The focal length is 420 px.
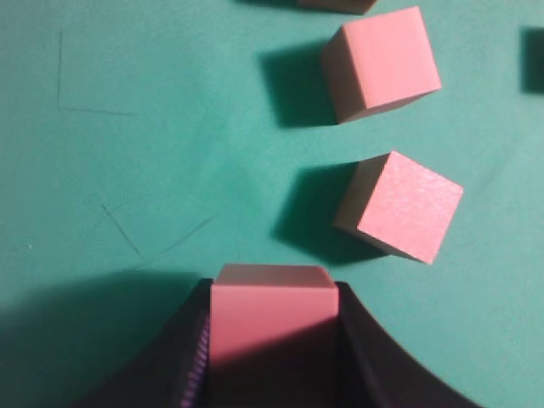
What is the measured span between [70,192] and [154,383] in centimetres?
9.7

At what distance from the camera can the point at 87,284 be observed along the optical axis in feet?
0.51

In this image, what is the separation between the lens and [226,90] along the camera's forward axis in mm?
165

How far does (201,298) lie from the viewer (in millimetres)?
109

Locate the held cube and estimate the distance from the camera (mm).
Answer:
[272,320], 101 mm

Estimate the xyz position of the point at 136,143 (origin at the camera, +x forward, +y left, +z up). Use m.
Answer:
(0.159, 0.052, 0.017)

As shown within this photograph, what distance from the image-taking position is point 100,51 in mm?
158

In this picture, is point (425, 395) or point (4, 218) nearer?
point (425, 395)

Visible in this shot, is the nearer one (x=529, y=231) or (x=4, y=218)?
(x=4, y=218)

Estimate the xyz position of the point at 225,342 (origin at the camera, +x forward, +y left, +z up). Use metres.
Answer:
(0.101, 0.012, -0.037)

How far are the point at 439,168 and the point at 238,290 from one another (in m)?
0.12

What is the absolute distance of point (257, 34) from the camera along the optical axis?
6.63 inches

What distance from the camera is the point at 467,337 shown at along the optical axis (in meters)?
0.18

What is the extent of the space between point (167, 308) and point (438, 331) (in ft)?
0.41

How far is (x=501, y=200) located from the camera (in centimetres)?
18.5

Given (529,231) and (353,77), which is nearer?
(353,77)

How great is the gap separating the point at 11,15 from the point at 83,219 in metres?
0.08

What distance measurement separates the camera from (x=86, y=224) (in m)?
0.15
